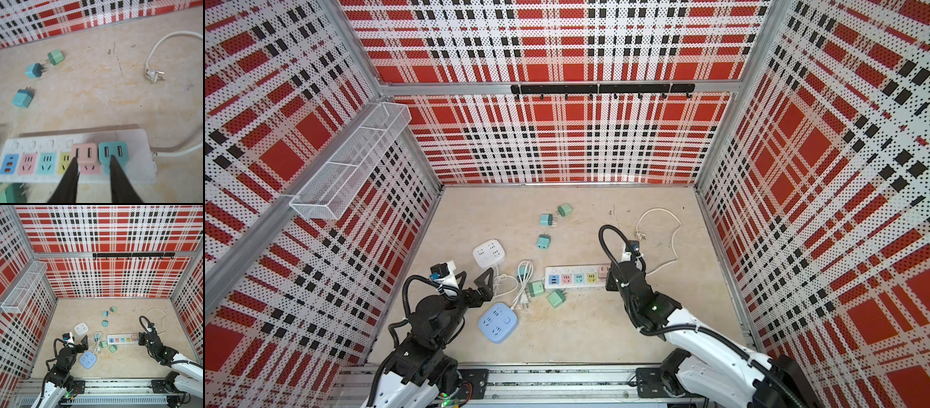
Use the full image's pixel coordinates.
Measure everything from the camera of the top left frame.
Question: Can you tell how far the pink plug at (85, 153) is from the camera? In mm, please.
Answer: Approximately 163 millimetres.

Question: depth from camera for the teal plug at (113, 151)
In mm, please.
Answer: Approximately 159 millimetres.

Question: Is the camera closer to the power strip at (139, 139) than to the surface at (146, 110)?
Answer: Yep.

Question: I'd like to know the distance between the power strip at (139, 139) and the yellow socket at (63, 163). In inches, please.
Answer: Approximately 5.5 inches.

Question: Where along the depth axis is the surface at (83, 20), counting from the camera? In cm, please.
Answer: Approximately 49.4 centimetres.

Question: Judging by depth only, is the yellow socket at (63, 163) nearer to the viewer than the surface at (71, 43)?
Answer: Yep.

